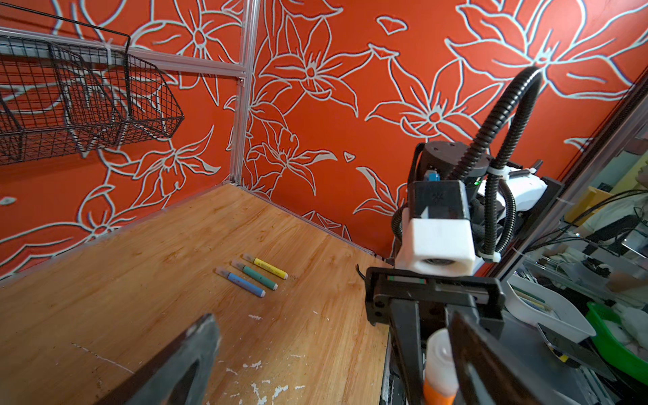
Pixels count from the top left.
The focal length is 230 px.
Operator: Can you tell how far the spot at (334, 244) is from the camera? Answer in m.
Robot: approx. 0.782 m
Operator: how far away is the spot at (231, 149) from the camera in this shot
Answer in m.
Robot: approx. 0.900 m
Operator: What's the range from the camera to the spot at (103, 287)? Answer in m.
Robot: approx. 0.462 m
